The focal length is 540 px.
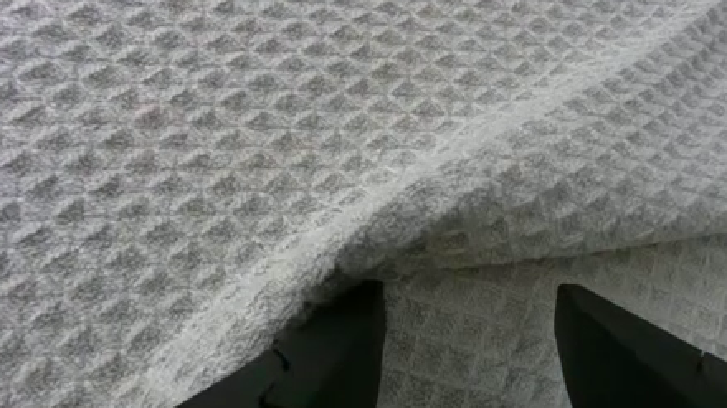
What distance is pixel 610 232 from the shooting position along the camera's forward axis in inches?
4.58

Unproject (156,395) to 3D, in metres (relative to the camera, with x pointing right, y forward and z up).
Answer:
(-0.035, 0.096, -0.033)

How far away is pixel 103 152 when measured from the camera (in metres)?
0.109

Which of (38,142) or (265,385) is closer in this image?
(265,385)

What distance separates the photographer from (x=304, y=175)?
11.6 cm

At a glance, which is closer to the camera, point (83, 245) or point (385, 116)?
point (83, 245)

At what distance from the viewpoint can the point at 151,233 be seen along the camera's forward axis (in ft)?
0.348

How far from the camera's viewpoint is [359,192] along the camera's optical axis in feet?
0.380

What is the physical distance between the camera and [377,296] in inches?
3.88

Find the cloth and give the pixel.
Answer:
[392, 255]

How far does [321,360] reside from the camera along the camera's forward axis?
0.235 ft

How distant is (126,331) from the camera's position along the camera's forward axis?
10.0 centimetres

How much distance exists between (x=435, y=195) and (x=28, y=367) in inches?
3.01

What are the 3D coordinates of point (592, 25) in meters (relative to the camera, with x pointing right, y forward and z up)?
(0.065, 0.146, 0.051)

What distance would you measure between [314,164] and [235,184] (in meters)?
0.017
